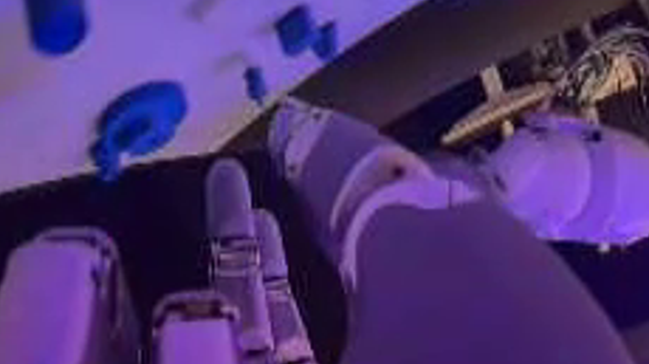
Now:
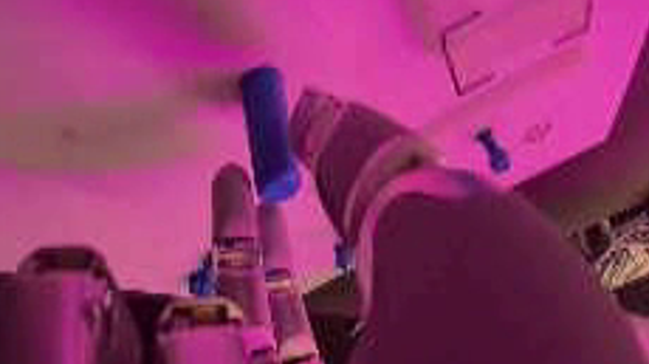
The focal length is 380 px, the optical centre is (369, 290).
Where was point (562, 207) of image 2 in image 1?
[534, 8]
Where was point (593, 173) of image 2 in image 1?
out of view
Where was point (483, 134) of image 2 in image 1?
out of view
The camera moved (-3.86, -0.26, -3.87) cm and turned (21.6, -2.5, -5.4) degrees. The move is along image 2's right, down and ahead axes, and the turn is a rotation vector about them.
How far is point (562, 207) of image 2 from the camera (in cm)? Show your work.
In image 1: (534, 8)
Lens distortion: too large to triangulate
Depth: about 48.4 cm
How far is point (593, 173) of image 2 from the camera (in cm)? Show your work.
In image 1: out of view, so can't triangulate
Depth: about 39.8 cm
